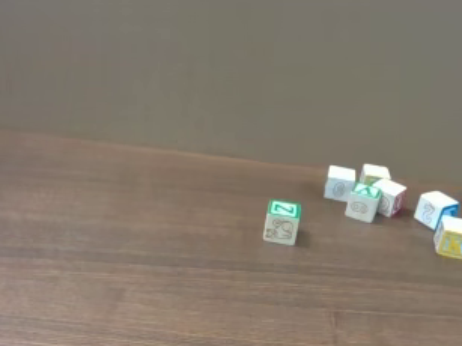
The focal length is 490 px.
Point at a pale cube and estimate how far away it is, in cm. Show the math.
Pixel: (282, 224)
Opposite edges: (279, 243), (285, 202)
Size in pixels = sqrt((285 - 279)**2 + (243 - 202)**2) = 41 px
Actual size ~ 4.0 cm
Depth = focal length * actual size / size in pixels = 490 * 4.0 / 41 = 47.8 cm
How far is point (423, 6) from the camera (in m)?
0.54
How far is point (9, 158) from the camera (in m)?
0.53
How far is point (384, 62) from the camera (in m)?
0.57
